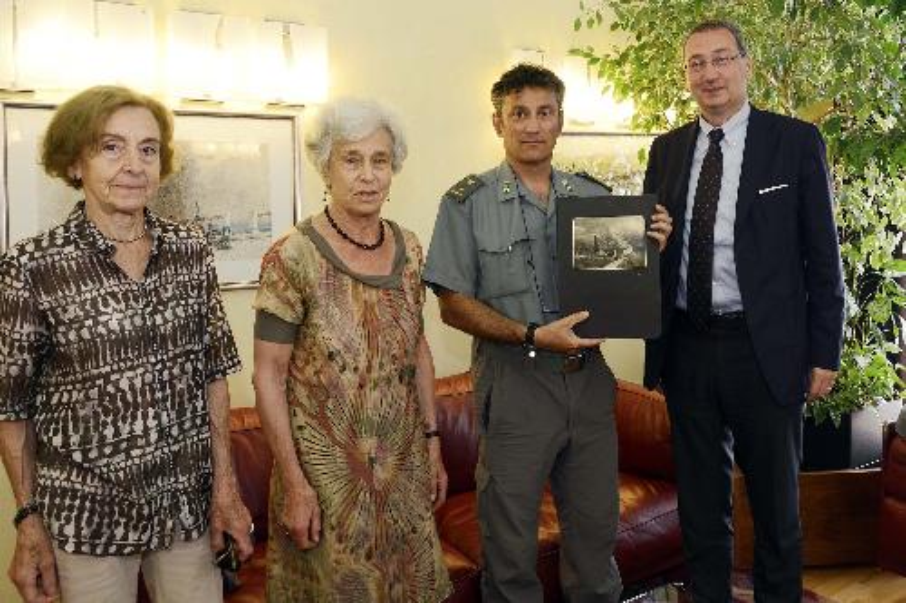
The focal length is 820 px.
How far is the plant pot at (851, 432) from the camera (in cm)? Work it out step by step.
Opposite edges: (803, 428), (899, 411)
Actual span ~ 37.6 cm
Span in pixels = sqrt((899 - 803)**2 + (428 - 411)**2) = 97 px
Depth = focal length * actual span / span in pixels = 820 * 37.6 / 97 = 317.9 cm
